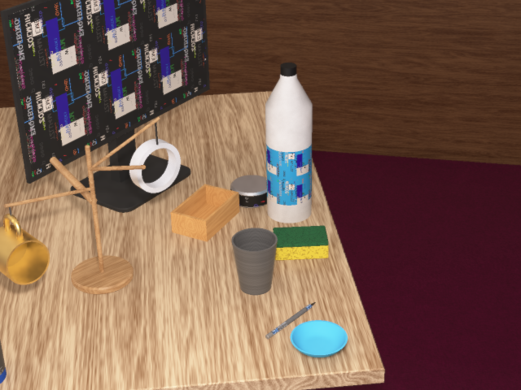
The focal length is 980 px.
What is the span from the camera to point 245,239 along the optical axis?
1.713 m

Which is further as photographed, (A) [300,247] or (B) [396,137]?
(B) [396,137]

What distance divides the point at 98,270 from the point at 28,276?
0.163m

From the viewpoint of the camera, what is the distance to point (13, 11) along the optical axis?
5.513 feet

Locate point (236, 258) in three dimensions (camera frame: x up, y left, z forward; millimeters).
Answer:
(-109, 41, 1676)

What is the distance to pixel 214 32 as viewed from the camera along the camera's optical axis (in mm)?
4091

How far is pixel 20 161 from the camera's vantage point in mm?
2171

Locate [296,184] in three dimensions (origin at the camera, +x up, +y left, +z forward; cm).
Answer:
(1.9, -6.9, 187.4)

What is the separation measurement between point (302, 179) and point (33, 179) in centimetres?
50.5

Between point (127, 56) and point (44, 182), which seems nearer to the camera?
point (127, 56)

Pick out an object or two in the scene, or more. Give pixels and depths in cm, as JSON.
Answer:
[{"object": "can", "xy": [251, 190], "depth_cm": 195.9}, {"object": "sponge", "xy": [301, 243], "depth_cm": 178.3}]

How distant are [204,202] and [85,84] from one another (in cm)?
33.2

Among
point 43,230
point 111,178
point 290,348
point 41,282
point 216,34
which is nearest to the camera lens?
point 290,348

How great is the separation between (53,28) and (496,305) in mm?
1983

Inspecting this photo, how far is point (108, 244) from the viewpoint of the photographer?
1856 mm

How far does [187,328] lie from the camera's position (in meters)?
1.621

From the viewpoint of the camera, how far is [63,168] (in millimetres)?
1731

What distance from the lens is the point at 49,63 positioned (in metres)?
1.781
